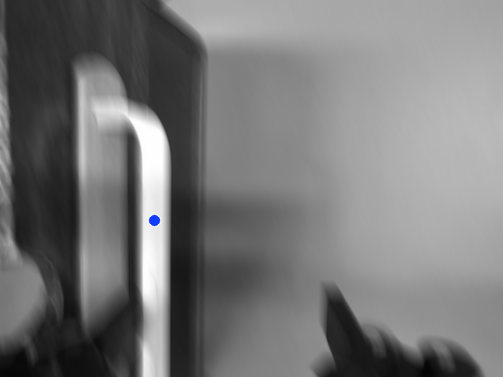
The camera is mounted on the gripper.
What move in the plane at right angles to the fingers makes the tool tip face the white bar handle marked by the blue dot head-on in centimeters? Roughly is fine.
left by 3 and up by 5

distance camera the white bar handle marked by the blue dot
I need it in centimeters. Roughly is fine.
14

